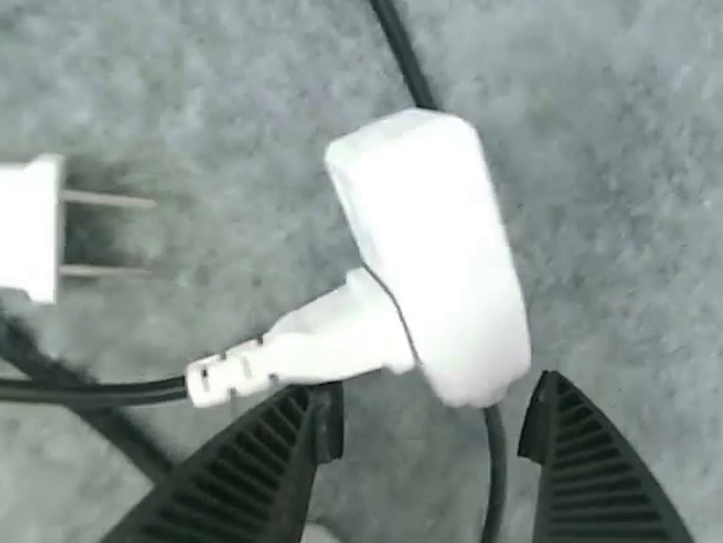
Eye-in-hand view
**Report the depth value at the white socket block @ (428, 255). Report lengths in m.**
The distance between the lens and the white socket block @ (428, 255) is 0.098 m.

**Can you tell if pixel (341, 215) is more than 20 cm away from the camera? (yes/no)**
No

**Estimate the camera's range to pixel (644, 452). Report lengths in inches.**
The camera sees pixel (644, 452) at a depth of 6.2 in.

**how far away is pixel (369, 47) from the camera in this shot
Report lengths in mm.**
The range from the camera to pixel (369, 47) is 118 mm.

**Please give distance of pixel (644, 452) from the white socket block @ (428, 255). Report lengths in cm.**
The direct distance between pixel (644, 452) and the white socket block @ (428, 255) works out to 10.1 cm.

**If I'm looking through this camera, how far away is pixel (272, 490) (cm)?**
From the viewpoint of this photo, pixel (272, 490) is 9.4 cm away.

